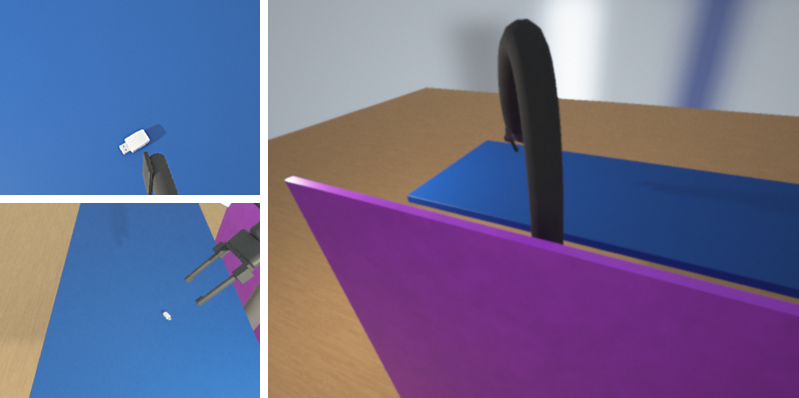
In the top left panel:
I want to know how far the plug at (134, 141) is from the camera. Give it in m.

Roughly 0.299 m.

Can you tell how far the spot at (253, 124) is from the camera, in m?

Roughly 0.301 m.

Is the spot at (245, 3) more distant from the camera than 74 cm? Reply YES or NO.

NO.

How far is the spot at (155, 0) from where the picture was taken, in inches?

It's roughly 13.7 in from the lens.

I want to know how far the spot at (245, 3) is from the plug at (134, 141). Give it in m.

My estimate is 0.172 m.

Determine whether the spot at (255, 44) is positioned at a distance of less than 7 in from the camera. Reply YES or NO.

NO.

